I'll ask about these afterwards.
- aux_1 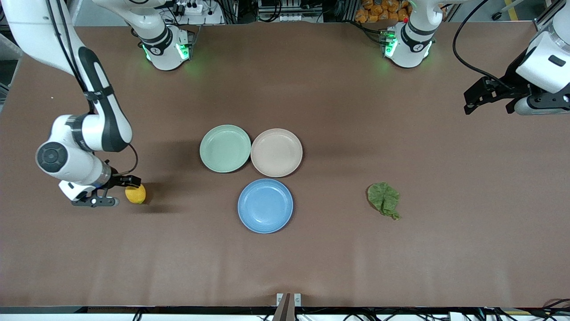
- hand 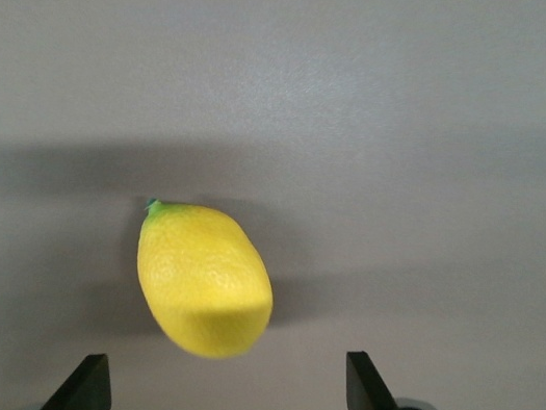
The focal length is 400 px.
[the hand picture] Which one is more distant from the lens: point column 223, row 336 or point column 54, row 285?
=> Point column 54, row 285
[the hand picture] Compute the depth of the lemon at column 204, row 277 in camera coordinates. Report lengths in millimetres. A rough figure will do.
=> 185 mm
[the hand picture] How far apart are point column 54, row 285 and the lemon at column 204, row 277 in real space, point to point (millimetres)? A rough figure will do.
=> 103 mm
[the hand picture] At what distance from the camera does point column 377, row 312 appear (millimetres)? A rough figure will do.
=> 252 mm
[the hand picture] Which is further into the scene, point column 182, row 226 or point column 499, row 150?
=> Point column 499, row 150
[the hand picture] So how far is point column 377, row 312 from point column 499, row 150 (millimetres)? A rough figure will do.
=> 121 mm
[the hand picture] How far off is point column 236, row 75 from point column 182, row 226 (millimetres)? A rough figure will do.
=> 86 mm
